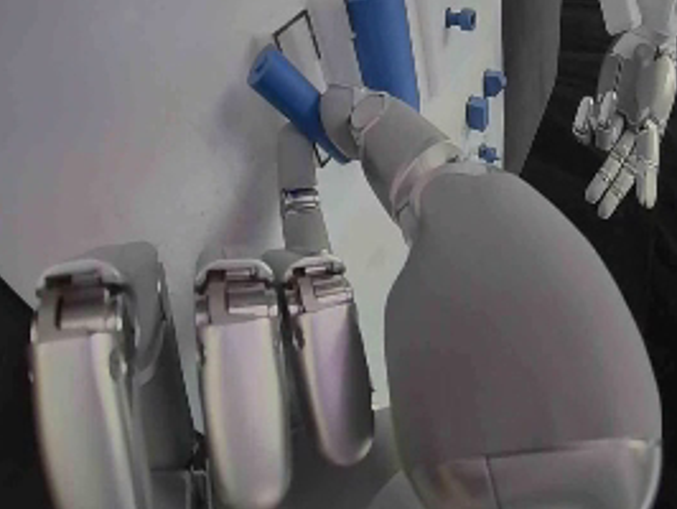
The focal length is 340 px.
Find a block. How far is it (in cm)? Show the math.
Position in the image: (383, 26)
Edge pixels: (353, 42), (409, 33)
Apparent size = √((409 - 353)² + (42 - 33)²) = 57 px
Actual size ≈ 2.6 cm
Distance from the camera = focal length × actual size / apparent size = 340 × 2.6 / 57 = 15.5 cm
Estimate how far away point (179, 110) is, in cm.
10.7
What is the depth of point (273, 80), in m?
0.11
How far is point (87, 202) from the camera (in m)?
0.09
